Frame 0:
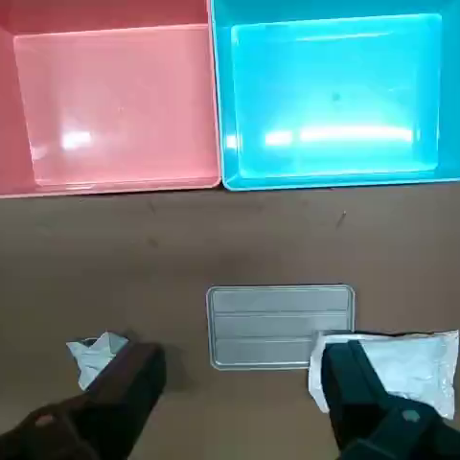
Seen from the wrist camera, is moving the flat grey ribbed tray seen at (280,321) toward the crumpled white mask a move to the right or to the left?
left

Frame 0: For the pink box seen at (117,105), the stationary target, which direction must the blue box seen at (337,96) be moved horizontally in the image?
left

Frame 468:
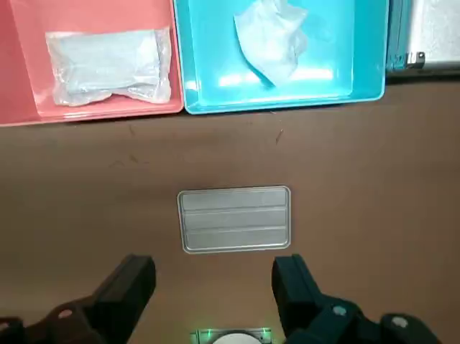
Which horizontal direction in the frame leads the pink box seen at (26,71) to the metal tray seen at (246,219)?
right

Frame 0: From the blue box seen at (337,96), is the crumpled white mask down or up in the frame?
down

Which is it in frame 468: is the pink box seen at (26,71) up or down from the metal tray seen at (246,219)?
up

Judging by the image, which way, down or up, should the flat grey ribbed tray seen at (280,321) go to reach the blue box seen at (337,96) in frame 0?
up

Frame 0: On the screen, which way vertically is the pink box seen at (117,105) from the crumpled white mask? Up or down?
up

